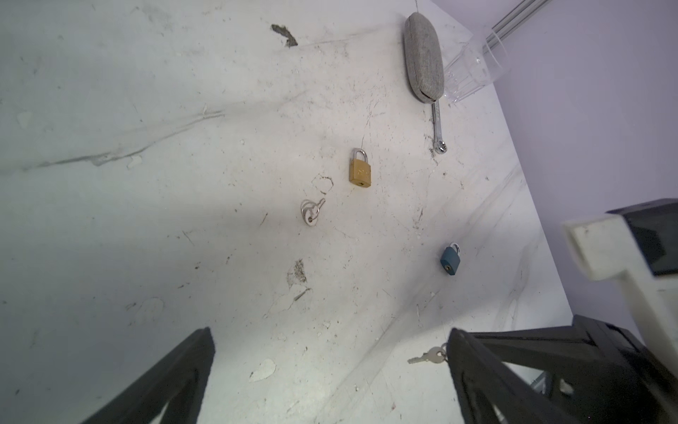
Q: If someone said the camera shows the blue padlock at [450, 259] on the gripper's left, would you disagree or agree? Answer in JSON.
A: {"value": "disagree"}
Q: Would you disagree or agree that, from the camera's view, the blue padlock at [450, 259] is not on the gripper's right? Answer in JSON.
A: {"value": "disagree"}
